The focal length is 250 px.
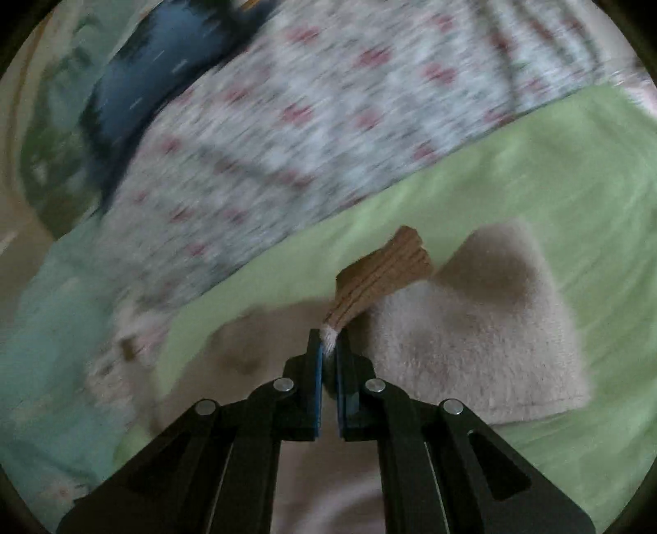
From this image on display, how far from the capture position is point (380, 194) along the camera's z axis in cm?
36.2

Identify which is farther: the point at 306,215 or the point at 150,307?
the point at 150,307

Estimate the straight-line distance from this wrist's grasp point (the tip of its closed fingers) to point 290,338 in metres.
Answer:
0.19

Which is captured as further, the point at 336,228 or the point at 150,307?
the point at 150,307

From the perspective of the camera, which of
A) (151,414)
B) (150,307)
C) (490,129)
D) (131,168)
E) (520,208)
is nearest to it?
(520,208)

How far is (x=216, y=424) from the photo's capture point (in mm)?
61

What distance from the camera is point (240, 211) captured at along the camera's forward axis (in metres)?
0.40

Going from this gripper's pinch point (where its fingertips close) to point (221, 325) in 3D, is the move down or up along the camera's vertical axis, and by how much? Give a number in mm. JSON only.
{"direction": "down", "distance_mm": 56}

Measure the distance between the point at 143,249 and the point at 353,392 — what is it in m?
0.56

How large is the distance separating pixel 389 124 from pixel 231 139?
0.23 metres

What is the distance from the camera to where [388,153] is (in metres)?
0.33

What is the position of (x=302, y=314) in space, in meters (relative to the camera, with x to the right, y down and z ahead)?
(-0.031, 0.052, 0.324)

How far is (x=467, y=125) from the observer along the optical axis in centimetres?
29.0

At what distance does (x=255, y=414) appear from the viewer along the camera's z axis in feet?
0.21

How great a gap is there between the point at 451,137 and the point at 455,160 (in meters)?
0.04

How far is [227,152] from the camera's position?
12.76 inches

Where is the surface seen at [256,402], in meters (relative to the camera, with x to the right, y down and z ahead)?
(-0.022, 0.040, 0.070)

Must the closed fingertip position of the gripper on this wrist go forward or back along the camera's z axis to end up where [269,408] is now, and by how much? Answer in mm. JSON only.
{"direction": "back", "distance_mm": 62}

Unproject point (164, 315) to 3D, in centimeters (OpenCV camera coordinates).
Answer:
(-46.1, 11.7, 61.2)

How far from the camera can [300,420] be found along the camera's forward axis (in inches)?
2.69

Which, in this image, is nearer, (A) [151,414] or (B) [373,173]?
(B) [373,173]

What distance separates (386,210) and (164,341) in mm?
621

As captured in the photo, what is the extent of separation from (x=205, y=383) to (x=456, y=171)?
50.5 cm

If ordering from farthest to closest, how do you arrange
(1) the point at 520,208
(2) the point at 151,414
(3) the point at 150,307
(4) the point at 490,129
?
(3) the point at 150,307 → (2) the point at 151,414 → (4) the point at 490,129 → (1) the point at 520,208

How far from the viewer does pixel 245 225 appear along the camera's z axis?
1.388ft

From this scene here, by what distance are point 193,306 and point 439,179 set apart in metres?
0.57

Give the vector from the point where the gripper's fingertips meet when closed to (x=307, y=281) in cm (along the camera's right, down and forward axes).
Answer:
(-2.8, -2.6, 22.8)
